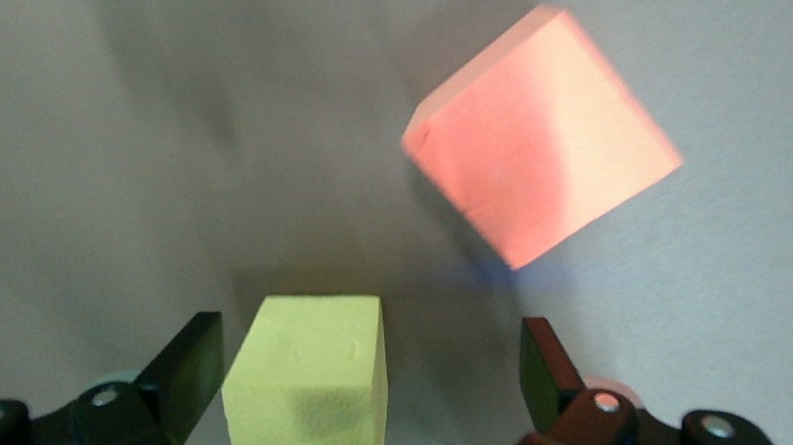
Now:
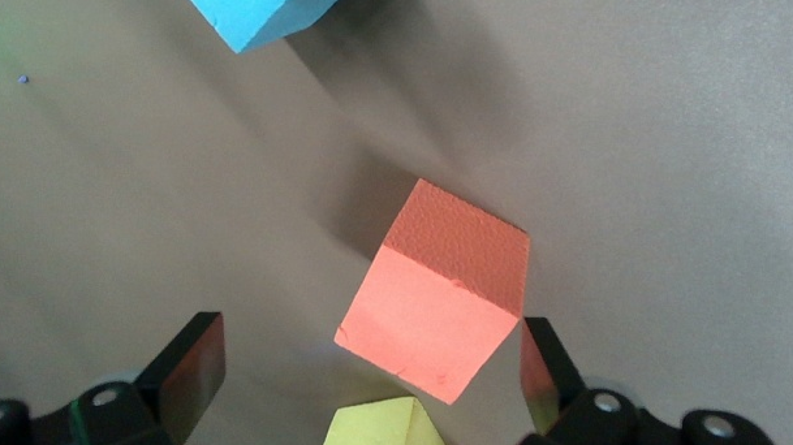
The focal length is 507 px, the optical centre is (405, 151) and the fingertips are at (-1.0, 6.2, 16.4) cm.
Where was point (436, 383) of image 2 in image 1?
[518, 234]
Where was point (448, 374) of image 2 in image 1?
[540, 228]
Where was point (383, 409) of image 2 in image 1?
[336, 304]
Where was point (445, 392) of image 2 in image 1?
[519, 251]
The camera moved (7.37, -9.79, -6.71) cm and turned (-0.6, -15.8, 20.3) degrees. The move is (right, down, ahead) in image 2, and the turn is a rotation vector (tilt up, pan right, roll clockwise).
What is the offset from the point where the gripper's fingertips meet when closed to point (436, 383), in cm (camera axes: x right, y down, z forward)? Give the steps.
In image 1: (518, 234)
Lens distortion: small
Corrected for the turn = (518, 234) rotated by (0.6, 15.8, -20.3) degrees = (700, 162)
Disparity in x = 700 - 436 = 264 px
Pixels from centre = 700 - 405 = 295 px
Depth = (focal length · move right - pixels from centre · move ahead) / disparity = (507 · 7.37 - 295 · (-6.71)) / 264 = (3736.59 - (-1979.45)) / 264 = 5716.04 / 264 = 21.7 cm
Right of the camera = (x - centre x) · depth / focal length = (436 - 405) · 21.7 / 507 = 1.3 cm
Down from the camera = (y - centre y) · depth / focal length = (383 - 151) · 21.7 / 507 = 9.9 cm
From the fingertips = (right, down, depth) - fingertips = (1.3, 9.9, 21.7) - (-1.0, 6.2, 16.4) = (2.3, 3.7, 5.3) cm
Between the fingers? no
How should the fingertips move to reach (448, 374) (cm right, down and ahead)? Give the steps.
In image 1: (540, 228)
Lens distortion: small
Corrected for the turn = (540, 228) rotated by (0.6, 15.8, -20.3) degrees = (724, 147)
Disparity in x = 724 - 448 = 276 px
Pixels from centre = 724 - 405 = 319 px
Depth = (focal length · move right - pixels from centre · move ahead) / disparity = (507 · 7.37 - 319 · (-6.71)) / 276 = (3736.59 - (-2140.49)) / 276 = 5877.08 / 276 = 21.3 cm
Right of the camera = (x - centre x) · depth / focal length = (448 - 405) · 21.3 / 507 = 1.8 cm
Down from the camera = (y - centre y) · depth / focal length = (374 - 151) · 21.3 / 507 = 9.4 cm
From the fingertips = (right, down, depth) - fingertips = (1.8, 9.4, 21.3) - (-1.0, 6.2, 16.4) = (2.8, 3.2, 4.9) cm
Between the fingers? no
